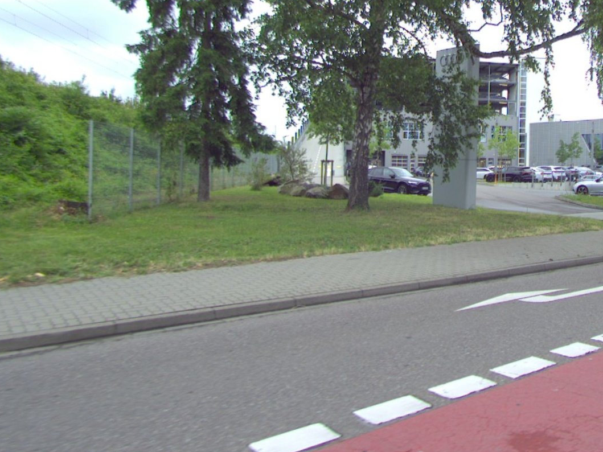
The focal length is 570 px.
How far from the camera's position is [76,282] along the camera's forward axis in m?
7.65

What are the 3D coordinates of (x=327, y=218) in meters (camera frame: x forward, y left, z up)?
(14.89, -0.71, 0.18)

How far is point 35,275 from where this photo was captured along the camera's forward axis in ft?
26.3

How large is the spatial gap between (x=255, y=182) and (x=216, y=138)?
27.8 feet

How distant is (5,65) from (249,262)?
28978mm

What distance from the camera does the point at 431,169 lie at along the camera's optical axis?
58.5 ft

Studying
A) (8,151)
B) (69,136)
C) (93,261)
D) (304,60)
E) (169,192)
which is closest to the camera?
(93,261)

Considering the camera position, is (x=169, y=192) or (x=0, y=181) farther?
(x=169, y=192)

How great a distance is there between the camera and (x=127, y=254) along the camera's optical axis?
933cm

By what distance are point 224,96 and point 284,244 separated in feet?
30.8

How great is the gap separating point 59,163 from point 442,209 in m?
14.7

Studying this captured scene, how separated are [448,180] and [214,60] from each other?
7.88 metres

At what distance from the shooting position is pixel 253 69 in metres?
18.8

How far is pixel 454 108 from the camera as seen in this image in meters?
16.9

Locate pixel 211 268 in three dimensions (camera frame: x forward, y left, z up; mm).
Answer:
(8513, 1253, -585)

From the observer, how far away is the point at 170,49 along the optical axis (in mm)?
17186

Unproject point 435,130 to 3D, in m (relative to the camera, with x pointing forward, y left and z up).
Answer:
(20.29, -4.98, 3.38)

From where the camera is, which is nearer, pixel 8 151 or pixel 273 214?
pixel 273 214

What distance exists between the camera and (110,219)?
13.6m

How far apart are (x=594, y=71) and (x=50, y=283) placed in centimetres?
3162

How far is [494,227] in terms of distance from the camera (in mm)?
14123

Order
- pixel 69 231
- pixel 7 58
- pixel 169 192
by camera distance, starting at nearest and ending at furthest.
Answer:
1. pixel 69 231
2. pixel 169 192
3. pixel 7 58

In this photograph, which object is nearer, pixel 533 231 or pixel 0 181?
pixel 533 231
